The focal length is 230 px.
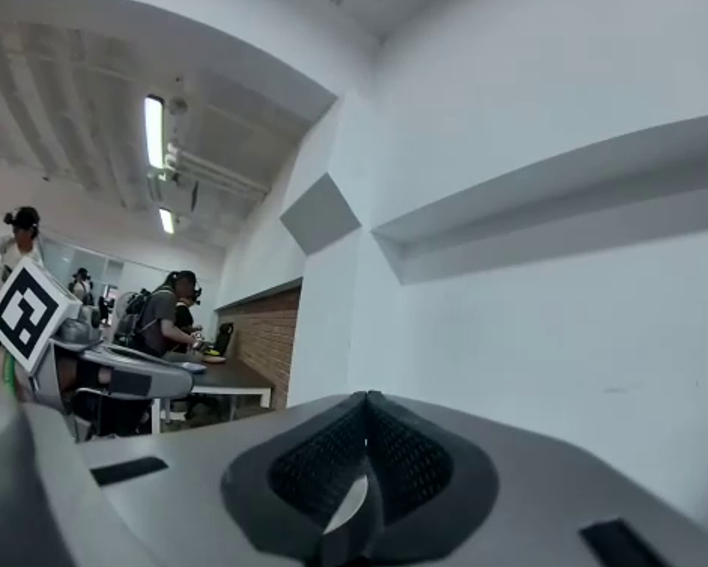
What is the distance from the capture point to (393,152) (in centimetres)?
69.6

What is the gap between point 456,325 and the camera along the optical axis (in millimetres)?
571

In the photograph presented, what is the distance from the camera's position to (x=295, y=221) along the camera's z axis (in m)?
0.884

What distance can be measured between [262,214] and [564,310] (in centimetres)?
272.3

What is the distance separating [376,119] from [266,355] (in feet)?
5.516

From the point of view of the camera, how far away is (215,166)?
2.179 m

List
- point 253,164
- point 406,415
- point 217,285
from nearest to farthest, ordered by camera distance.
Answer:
point 406,415 < point 253,164 < point 217,285

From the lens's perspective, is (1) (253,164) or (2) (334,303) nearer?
(2) (334,303)

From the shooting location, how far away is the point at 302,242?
948 mm

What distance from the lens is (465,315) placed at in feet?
1.827

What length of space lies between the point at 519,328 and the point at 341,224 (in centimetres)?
59.7

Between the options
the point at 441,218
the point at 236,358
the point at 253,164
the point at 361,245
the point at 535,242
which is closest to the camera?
the point at 535,242

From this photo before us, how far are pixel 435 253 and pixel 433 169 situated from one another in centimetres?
25.3

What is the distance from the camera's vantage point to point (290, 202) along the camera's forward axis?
85.6cm

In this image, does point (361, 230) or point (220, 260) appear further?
point (220, 260)

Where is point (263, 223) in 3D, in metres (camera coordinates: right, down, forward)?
(-0.954, -0.630, 2.287)

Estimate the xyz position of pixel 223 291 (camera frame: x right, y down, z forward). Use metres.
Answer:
(-2.288, 0.132, 3.719)

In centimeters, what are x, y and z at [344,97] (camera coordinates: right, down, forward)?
(-4.7, -74.3, 75.8)

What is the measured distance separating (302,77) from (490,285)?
1054 mm

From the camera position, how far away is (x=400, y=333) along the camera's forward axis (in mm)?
712

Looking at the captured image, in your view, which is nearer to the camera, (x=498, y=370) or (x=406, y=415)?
(x=406, y=415)

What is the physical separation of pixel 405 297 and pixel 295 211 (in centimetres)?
52.1

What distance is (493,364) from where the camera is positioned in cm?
46.7
